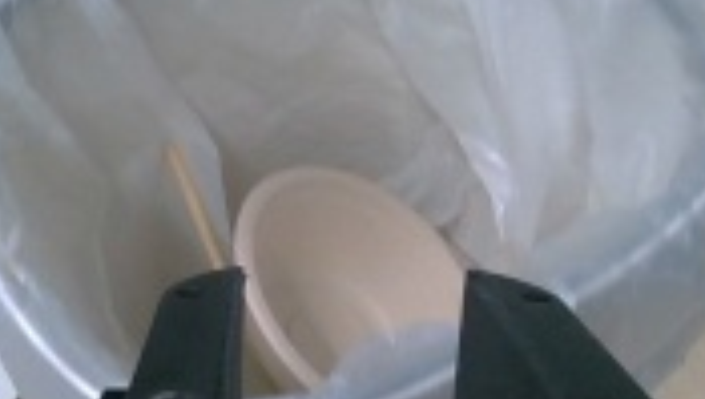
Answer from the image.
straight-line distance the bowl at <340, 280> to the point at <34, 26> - 7.9 in
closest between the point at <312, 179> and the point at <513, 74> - The point at <513, 74>
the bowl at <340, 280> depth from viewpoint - 16.3 in
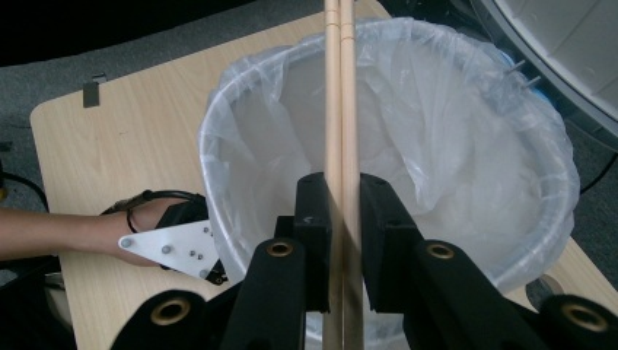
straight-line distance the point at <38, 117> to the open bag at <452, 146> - 21.4 in
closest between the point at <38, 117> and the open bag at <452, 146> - The open bag at <452, 146>
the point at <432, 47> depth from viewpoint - 9.0 in
